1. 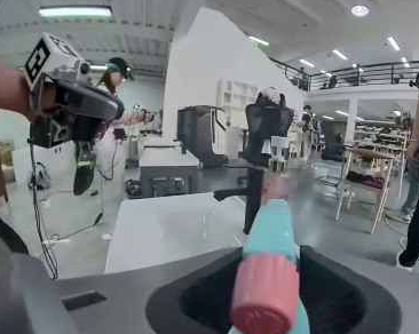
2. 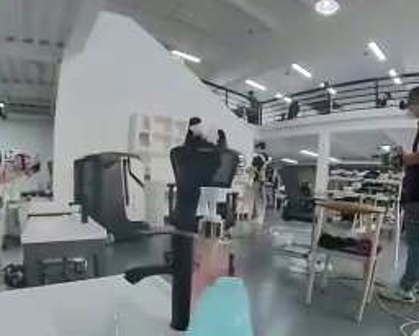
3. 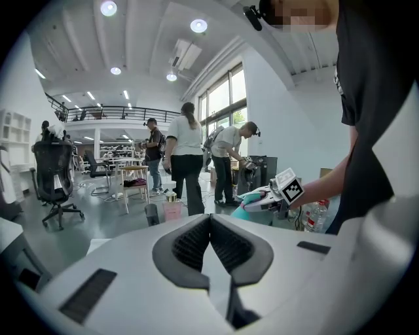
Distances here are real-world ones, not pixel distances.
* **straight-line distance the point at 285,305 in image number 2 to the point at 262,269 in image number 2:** 0.72 m.
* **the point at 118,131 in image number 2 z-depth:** 4.20 m.
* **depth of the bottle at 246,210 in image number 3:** 0.31 m.
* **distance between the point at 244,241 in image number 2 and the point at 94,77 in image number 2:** 3.33 m.
